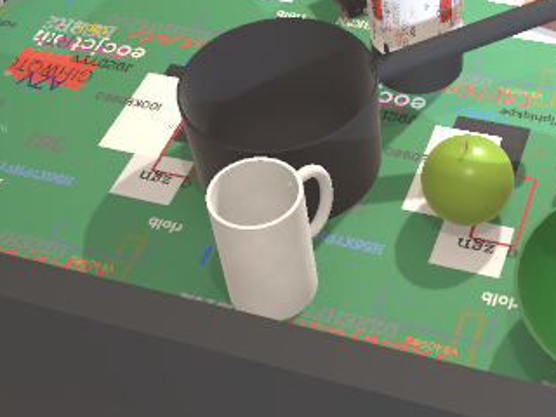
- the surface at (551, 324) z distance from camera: 33.0 inches
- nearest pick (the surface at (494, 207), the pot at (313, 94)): the surface at (494, 207)
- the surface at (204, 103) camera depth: 39.7 inches
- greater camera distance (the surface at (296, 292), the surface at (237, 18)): the surface at (237, 18)
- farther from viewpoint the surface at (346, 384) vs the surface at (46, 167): the surface at (46, 167)
